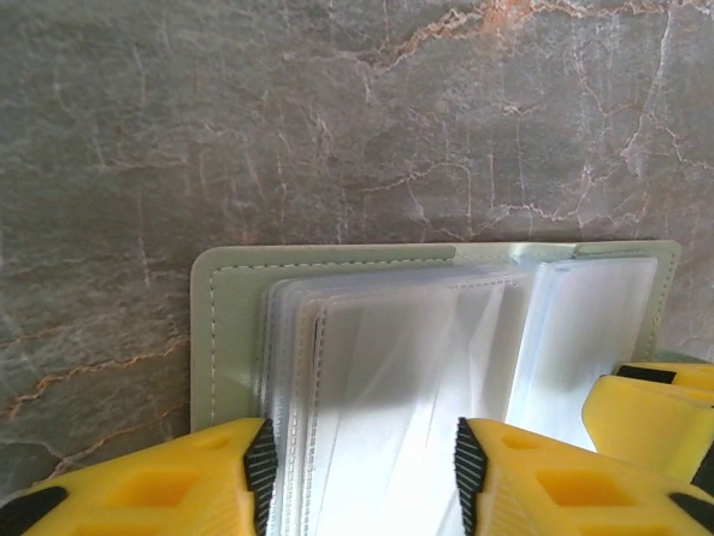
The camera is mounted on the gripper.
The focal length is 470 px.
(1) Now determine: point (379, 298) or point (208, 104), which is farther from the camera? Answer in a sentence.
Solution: That's point (379, 298).
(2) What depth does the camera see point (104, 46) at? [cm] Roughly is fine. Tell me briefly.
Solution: 7 centimetres or so.
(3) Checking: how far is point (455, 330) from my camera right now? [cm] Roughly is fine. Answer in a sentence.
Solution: I'd estimate 12 centimetres.
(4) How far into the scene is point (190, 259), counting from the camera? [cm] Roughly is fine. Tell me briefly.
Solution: Roughly 8 centimetres from the viewpoint.
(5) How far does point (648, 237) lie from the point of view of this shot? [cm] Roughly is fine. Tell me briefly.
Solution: 16 centimetres from the camera.
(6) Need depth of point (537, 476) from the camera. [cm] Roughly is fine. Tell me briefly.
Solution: Roughly 7 centimetres.
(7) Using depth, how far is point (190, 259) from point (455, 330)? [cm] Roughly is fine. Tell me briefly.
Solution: About 7 centimetres apart.
